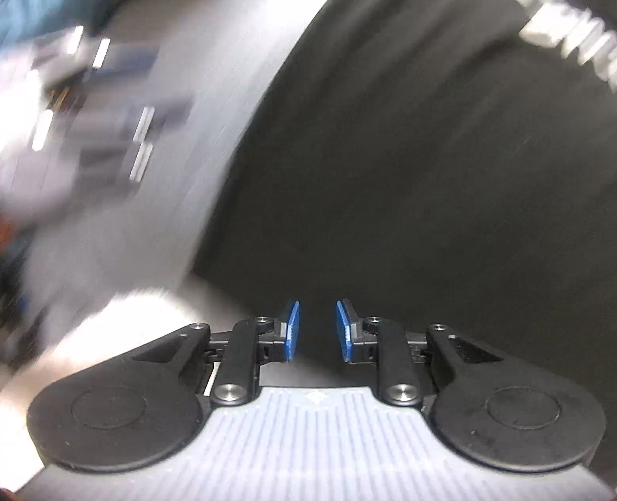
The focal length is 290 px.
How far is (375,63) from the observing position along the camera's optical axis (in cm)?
16.2

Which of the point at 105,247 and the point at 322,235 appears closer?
the point at 322,235

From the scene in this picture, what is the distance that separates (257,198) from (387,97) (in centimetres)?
10.8

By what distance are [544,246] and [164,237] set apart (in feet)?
0.89

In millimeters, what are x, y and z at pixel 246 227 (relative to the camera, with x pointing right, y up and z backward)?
(-42, 16, -194)

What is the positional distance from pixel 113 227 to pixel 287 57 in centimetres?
23.3

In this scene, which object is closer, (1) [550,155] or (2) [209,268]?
(1) [550,155]

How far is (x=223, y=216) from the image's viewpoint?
0.658 feet

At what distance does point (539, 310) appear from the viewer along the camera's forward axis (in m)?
0.13

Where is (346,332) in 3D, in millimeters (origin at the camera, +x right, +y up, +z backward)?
(13, -28, -96)

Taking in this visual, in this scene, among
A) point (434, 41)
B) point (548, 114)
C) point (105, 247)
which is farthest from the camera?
point (105, 247)

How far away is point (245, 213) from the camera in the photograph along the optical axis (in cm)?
19.4

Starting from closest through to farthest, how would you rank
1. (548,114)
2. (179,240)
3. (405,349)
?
(405,349) < (548,114) < (179,240)

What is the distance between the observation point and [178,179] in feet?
0.71

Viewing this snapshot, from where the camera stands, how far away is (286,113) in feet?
0.60

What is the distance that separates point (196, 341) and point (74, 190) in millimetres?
374

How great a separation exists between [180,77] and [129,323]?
245mm

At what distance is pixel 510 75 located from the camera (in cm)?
13.0

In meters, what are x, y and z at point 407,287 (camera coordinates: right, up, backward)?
(0.056, -0.021, -0.158)

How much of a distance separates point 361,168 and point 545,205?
116mm

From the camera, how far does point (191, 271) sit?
210mm

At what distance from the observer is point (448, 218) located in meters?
0.15

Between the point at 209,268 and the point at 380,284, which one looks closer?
the point at 380,284
